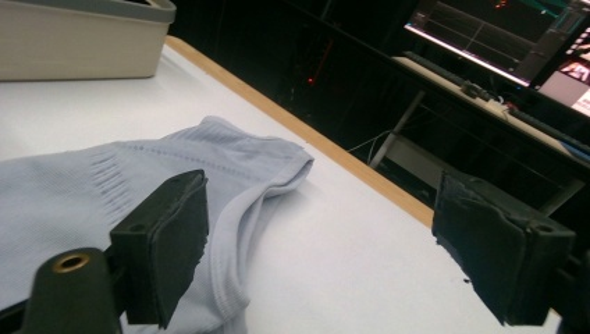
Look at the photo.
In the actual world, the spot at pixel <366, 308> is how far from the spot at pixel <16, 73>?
Estimated: 364 mm.
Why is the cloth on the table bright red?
It isn't red; it's light blue-grey.
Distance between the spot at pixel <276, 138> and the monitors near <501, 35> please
I'd say 1448 mm.
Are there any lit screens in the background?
Yes, at the upper right.
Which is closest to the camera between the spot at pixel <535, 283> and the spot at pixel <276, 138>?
The spot at pixel <535, 283> is nearer.
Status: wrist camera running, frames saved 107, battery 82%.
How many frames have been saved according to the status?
107 frames
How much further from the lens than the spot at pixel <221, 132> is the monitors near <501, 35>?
1010 mm farther.
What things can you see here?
A cloth, a white table, a beige bin, black gripper fingers, a desk and screens.
